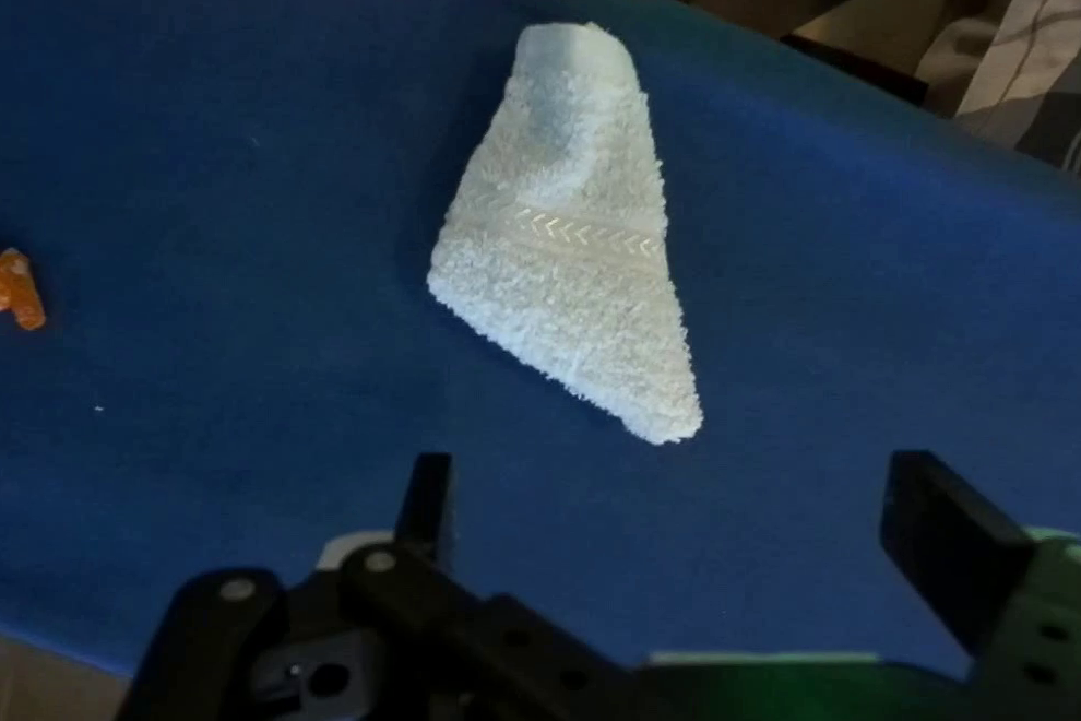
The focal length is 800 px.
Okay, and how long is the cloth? around 13 centimeters
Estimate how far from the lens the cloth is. The camera is 31 centimeters from the cloth.
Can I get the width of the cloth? Just about 9 centimeters.
